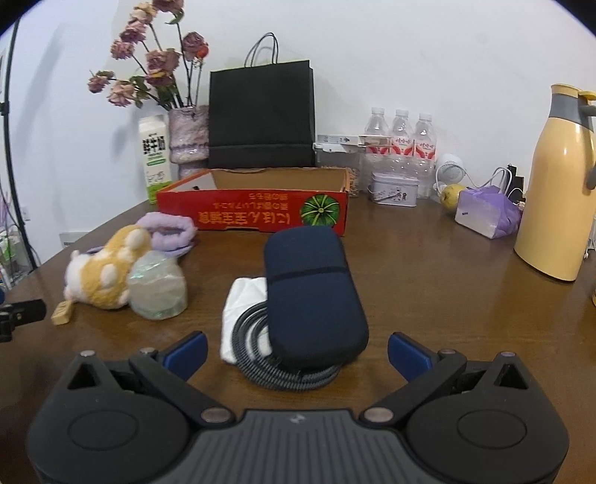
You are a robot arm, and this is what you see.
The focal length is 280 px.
Depth estimate for pixel (488, 326), please. Answer in millimetres. Roughly is fine. 229 mm
Depth estimate for pixel (393, 80), please. Answer in millimetres. Roughly is fine. 560 mm
Depth estimate for pixel (283, 458), please. Answer in millimetres. Roughly is fine. 42 mm
Depth estimate for pixel (249, 140), please. Answer in millimetres. Roughly is fine. 593 mm
Depth estimate for pixel (125, 121), please. Answer in millimetres. Roughly is fine. 704 mm
Depth estimate for pixel (215, 271), please. Answer in millimetres. Roughly is fine. 329 mm
Roughly how far is pixel (393, 80) from pixel (488, 326) in the actual scene? Answer in millimetres. Roughly is fine. 636 mm
How far would I have to move to get from pixel (376, 238) to pixel (215, 271) in a straight line? Answer in millimetres. Roughly is fine. 244 mm
